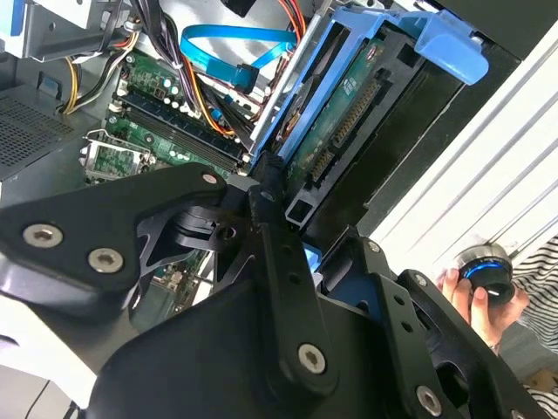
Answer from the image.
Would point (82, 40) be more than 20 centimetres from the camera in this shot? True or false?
True
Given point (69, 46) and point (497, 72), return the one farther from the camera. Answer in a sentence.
Comparing point (69, 46) with point (497, 72), the object at greater depth is point (69, 46).
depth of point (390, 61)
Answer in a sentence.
Judging by eye, point (390, 61) is 10.8 centimetres from the camera.
